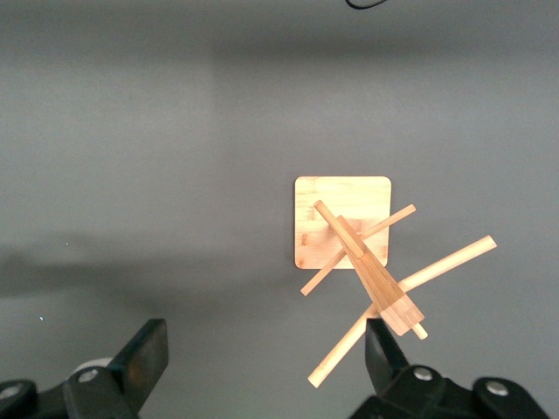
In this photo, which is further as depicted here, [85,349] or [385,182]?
[85,349]

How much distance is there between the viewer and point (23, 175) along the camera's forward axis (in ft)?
1.92

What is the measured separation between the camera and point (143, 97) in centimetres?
56.1

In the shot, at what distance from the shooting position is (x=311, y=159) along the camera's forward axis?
57.3 cm

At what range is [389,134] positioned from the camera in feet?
1.85

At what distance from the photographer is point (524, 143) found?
1.848 feet

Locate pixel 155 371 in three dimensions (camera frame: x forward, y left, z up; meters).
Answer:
(0.139, 0.052, -0.067)

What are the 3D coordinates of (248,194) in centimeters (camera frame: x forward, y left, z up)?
(58.4, 5.8, 2.9)

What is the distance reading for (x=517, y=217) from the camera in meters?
0.58

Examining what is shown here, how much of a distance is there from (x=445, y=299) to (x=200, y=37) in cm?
62.1

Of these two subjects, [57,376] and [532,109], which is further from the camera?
[57,376]

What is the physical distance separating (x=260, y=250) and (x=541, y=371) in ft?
1.88

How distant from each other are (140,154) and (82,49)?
192mm

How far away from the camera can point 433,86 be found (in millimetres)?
551

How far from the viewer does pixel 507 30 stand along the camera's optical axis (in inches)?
21.09

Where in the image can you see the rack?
(357, 253)

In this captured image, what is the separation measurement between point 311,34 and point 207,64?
0.575 ft
